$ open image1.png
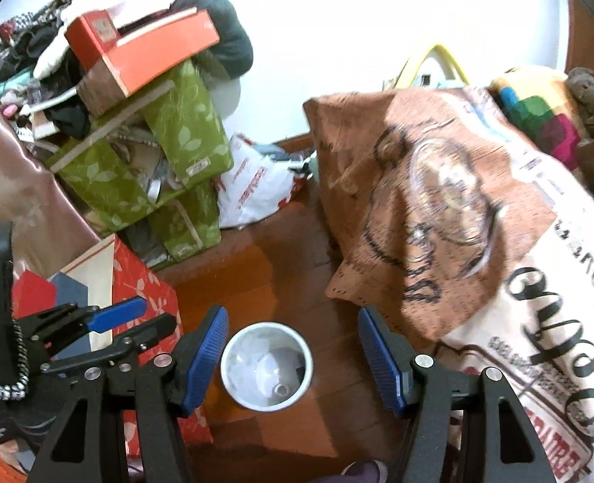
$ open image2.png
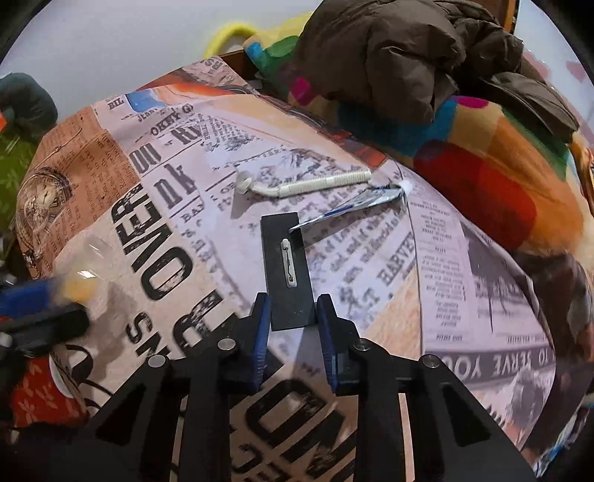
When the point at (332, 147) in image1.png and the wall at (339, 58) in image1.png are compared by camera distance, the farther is the wall at (339, 58) in image1.png.
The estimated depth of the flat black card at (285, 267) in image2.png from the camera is 13.5 cm.
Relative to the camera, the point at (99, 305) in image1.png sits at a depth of 40.7 cm.
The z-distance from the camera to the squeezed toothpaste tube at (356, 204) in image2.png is 15.0 cm.
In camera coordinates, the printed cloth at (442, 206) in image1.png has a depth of 25.0 cm.
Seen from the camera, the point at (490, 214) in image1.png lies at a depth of 23.5 cm.
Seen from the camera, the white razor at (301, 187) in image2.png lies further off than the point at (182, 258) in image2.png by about 2.2 cm.
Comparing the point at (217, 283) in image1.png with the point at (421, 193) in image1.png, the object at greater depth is the point at (217, 283) in image1.png.
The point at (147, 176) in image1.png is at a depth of 51.8 cm.
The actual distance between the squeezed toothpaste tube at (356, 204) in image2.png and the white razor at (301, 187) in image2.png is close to 4.2 cm.
